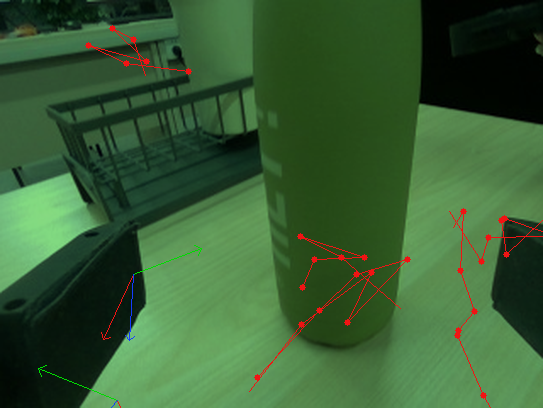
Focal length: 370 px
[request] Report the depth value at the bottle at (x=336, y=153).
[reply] 141 mm
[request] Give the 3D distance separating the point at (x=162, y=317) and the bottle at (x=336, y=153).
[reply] 164 mm
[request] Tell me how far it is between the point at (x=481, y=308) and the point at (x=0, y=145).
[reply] 1632 mm
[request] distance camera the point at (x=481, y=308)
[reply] 212 mm
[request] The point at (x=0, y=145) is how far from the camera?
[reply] 1378 mm
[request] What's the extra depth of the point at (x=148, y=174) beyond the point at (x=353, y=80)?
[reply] 245 mm
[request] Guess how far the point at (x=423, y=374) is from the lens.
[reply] 182 mm
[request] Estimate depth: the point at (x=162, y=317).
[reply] 238 mm
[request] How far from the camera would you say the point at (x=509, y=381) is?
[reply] 172 mm
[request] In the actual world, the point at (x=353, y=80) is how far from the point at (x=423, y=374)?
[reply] 148 mm
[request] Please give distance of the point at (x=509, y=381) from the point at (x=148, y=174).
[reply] 331 mm
